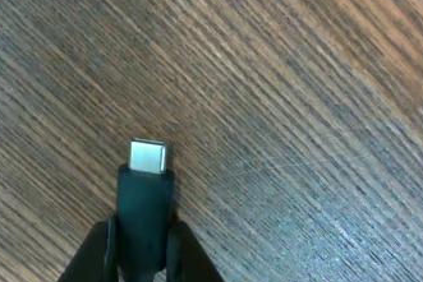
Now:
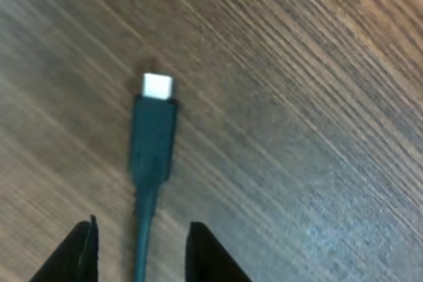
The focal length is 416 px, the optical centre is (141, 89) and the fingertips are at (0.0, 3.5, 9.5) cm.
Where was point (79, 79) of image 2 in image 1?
[29, 140]
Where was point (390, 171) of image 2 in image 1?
[412, 260]
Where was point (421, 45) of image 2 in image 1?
out of view
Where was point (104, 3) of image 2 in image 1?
[54, 44]
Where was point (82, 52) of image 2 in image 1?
[28, 106]
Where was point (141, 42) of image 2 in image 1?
[102, 97]
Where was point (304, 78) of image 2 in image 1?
[307, 146]
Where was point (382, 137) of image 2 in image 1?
[403, 219]
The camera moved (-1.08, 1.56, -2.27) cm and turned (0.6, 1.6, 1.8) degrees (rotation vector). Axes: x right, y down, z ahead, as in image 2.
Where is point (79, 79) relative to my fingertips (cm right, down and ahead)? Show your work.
Match in image 1: (29, 140)
Lens distortion: small
Corrected for the turn = (29, 140) rotated by (-0.6, -1.6, -1.8) degrees = (18, 149)
Shift in y = 149 − 79 = 70 px
Pixels from centre = 149 − 89 = 60 px
Depth = (focal length × move down − pixels from centre × move ahead) ÷ shift = (416 × 1.56 − 60 × (-2.27)) ÷ 70 = (648.96 − (-136.2)) ÷ 70 = 785.16 ÷ 70 = 11.2 cm
Right of the camera = (x − centre x) × depth ÷ focal length = (79 − 141) × 11.2 ÷ 416 = -1.7 cm
Down from the camera = (y − centre y) × depth ÷ focal length = (79 − 89) × 11.2 ÷ 416 = -0.3 cm
From the fingertips = (right, down, depth) − fingertips = (-1.7, -0.3, 11.2) − (0.0, 3.5, 9.5) = (-1.7, -3.8, 1.7) cm
If I closed now, would that point be between the fingertips? no
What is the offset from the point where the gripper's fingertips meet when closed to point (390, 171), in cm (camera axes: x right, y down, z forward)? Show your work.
Match in image 1: (412, 260)
Lens distortion: small
Corrected for the turn = (412, 260) rotated by (-0.6, -1.6, -1.8) degrees = (402, 254)
Shift in y = 254 − 171 = 83 px
Pixels from centre = 254 − 89 = 165 px
Depth = (focal length × move down − pixels from centre × move ahead) ÷ shift = (416 × 1.56 − 165 × (-2.27)) ÷ 83 = (648.96 − (-374.55)) ÷ 83 = 1023.51 ÷ 83 = 12.3 cm
Right of the camera = (x − centre x) × depth ÷ focal length = (390 − 141) × 12.3 ÷ 416 = 7.4 cm
Down from the camera = (y − centre y) × depth ÷ focal length = (171 − 89) × 12.3 ÷ 416 = 2.4 cm
From the fingertips = (right, down, depth) − fingertips = (7.4, 2.4, 12.3) − (0.0, 3.5, 9.5) = (7.4, -1.1, 2.8) cm
If I closed now, would that point be between the fingertips? no
